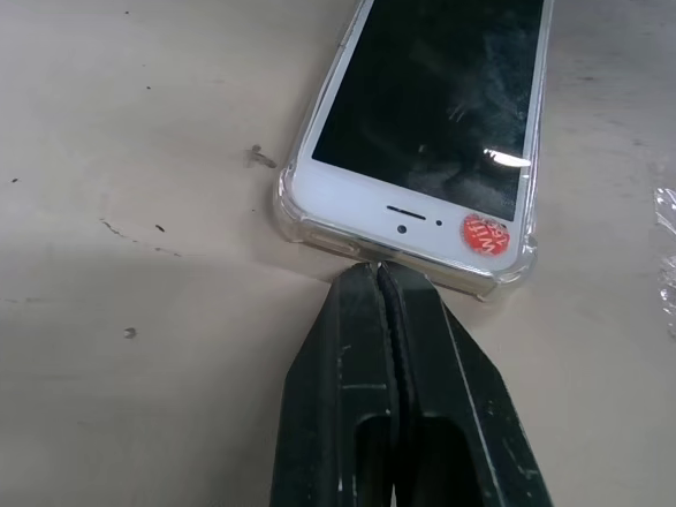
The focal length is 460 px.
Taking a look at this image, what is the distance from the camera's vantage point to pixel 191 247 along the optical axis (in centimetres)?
9.7

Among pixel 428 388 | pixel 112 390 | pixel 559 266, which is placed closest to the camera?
pixel 428 388

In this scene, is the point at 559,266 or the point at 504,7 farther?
the point at 504,7

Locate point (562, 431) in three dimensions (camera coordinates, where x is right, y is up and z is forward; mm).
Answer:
(43, -34, 86)

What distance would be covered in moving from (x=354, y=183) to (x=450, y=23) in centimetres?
6.6

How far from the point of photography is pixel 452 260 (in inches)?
3.84

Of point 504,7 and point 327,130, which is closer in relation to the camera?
point 327,130

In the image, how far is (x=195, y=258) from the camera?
0.316 ft

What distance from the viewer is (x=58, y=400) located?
80 millimetres

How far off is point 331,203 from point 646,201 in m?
0.085

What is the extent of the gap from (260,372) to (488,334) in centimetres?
4.7

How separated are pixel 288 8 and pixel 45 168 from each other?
0.082 metres

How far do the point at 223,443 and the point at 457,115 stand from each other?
0.093m

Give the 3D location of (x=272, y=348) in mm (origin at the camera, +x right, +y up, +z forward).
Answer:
(-13, -19, 89)

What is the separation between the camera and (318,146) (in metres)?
0.105

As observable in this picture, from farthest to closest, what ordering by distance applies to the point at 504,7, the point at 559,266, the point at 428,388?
1. the point at 504,7
2. the point at 559,266
3. the point at 428,388

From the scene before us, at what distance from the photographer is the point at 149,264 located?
0.094m

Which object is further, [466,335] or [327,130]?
[327,130]

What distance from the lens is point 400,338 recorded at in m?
0.070

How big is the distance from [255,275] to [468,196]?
0.171ft

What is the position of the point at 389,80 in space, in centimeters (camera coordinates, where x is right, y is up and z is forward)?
(1.3, 4.5, 11.8)

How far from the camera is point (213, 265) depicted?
9.6 cm

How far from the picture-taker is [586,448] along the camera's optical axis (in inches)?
3.33
